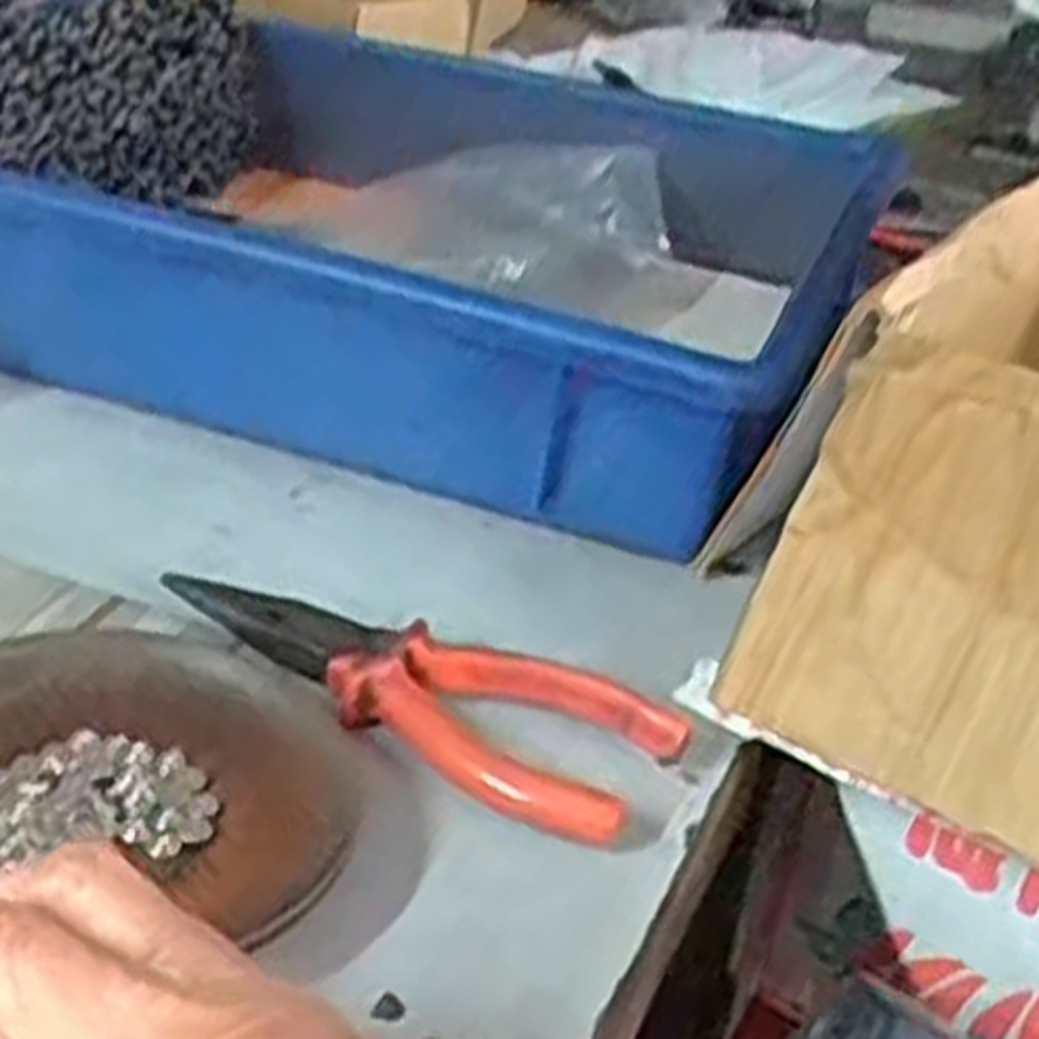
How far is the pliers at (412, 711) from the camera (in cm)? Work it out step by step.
Edge pixels: (164, 574), (670, 765)
Real span across the view ≈ 14.2 cm
Apparent span = √((670 − 164)² + (765 − 574)²) = 541 px
Focal length ≈ 1600 px
Depth = focal length × real span / apparent span = 1600 × 14.2 / 541 = 42.0 cm
